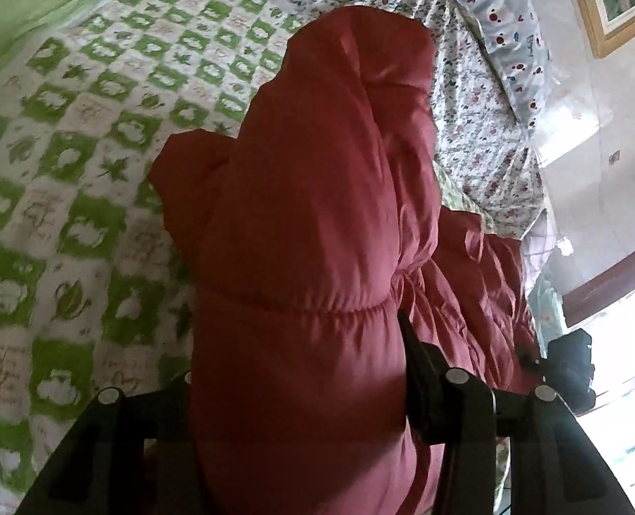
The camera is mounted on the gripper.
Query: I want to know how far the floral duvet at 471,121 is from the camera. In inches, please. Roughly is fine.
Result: 26 in
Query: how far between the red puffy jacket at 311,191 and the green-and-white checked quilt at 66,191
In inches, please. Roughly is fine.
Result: 7 in
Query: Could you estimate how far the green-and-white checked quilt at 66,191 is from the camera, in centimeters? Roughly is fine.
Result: 15 cm
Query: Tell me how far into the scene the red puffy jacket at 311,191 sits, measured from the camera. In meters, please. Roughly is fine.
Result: 0.08 m
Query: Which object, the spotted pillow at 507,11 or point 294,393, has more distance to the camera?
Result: the spotted pillow at 507,11
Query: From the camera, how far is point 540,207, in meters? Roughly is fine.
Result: 0.88 m
